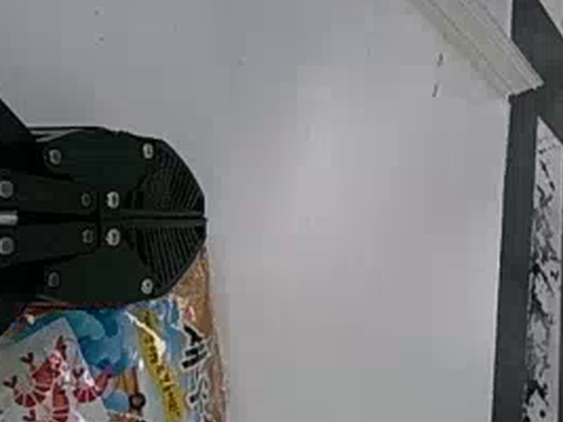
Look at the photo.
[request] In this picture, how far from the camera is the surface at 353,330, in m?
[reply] 0.310 m
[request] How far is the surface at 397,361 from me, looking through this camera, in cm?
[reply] 33.4 cm
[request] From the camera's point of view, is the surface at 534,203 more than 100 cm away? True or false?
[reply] true
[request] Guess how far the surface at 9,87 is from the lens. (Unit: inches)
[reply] 8.2 in
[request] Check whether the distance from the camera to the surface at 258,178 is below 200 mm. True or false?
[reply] false
